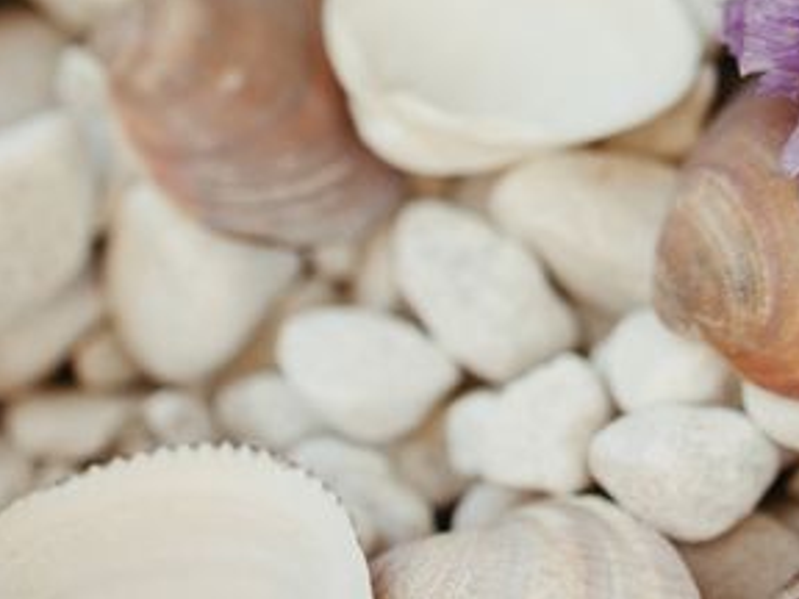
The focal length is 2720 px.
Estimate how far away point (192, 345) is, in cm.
35.2
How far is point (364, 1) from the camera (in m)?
0.361
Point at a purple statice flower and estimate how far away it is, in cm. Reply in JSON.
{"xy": [780, 4], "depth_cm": 29.9}
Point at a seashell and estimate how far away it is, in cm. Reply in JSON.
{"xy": [497, 31], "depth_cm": 36.7}
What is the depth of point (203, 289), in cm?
35.2
